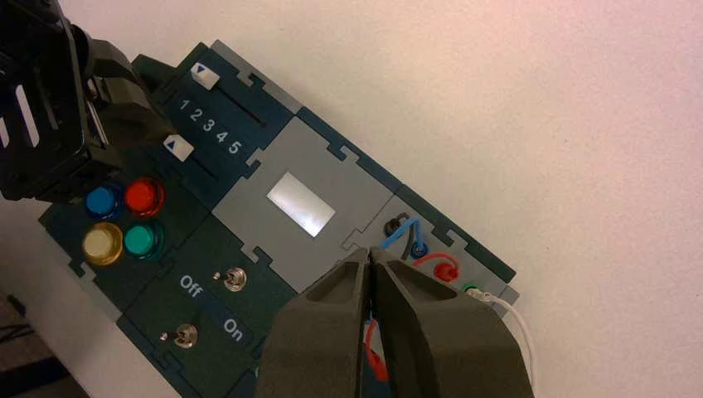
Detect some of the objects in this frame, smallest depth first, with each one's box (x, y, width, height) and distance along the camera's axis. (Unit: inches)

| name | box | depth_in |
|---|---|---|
| red cable | [364, 319, 25, 63] | 9.4 |
| blue cable | [380, 216, 45, 34] | 9.8 |
| black cable | [383, 212, 26, 25] | 9.9 |
| green push button | [124, 225, 31, 31] | 10.2 |
| yellow push button | [83, 222, 40, 44] | 10.3 |
| red push button | [125, 177, 40, 42] | 10.4 |
| modular control panel board | [40, 41, 478, 357] | 10.5 |

